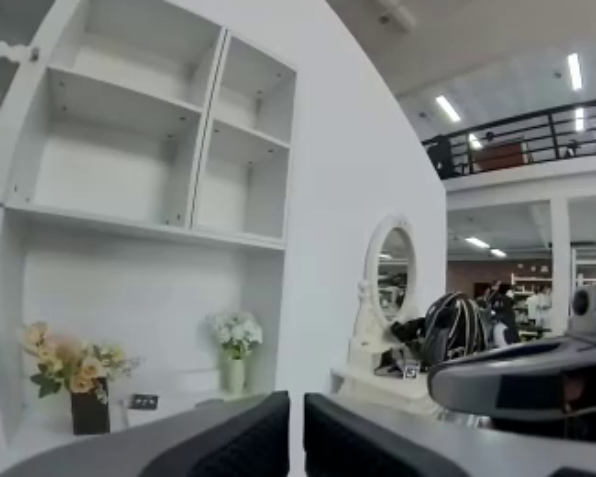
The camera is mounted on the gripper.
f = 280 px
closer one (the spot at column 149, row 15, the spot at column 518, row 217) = the spot at column 149, row 15
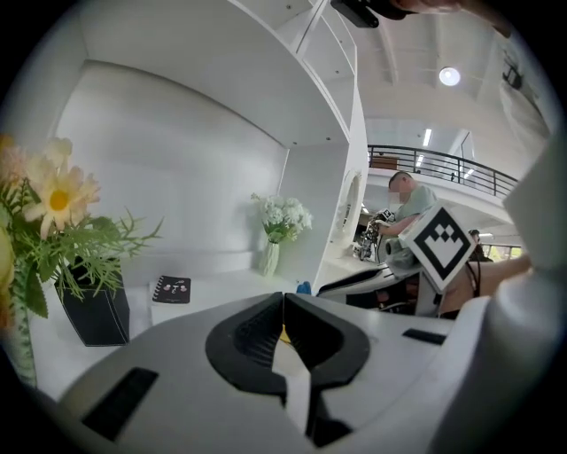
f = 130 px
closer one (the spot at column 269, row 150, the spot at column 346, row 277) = the spot at column 346, row 277
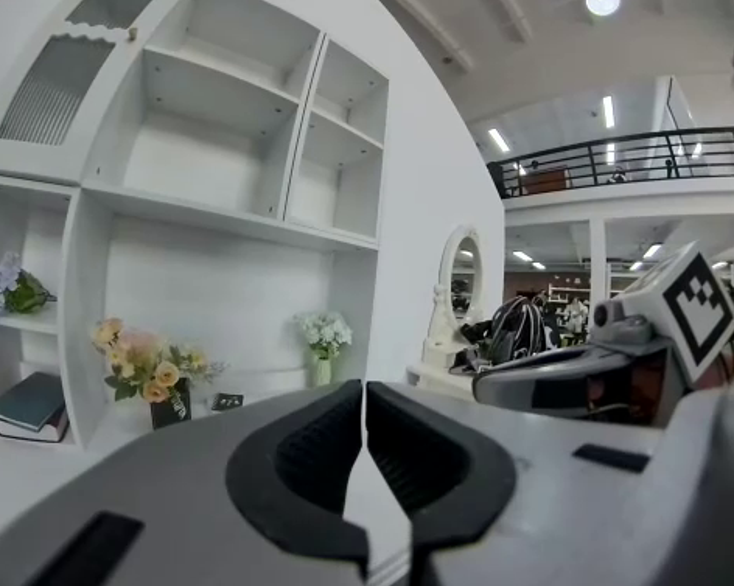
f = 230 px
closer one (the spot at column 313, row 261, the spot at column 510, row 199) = the spot at column 313, row 261
